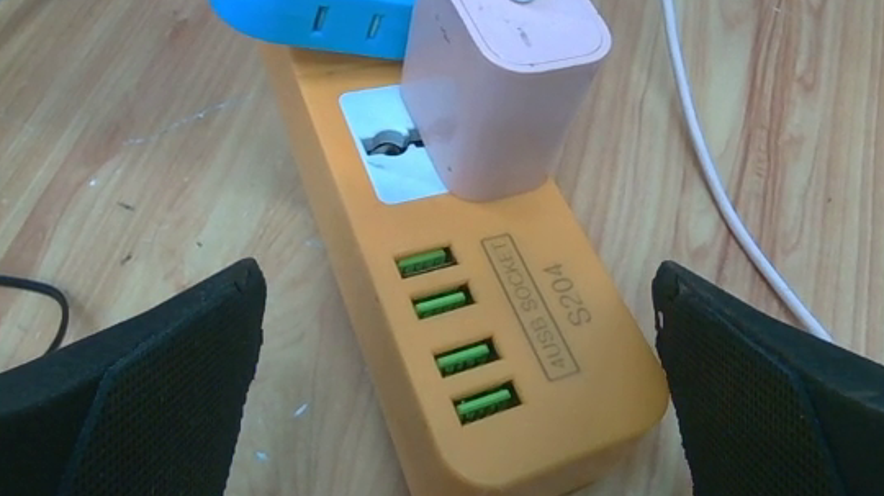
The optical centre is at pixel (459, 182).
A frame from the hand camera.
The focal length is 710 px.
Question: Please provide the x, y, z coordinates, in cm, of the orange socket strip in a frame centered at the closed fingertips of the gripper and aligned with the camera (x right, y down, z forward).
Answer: (1.1, 1.8, -1.6)

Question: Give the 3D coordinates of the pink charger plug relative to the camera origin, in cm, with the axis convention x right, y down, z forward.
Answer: (0.7, -2.1, 12.4)

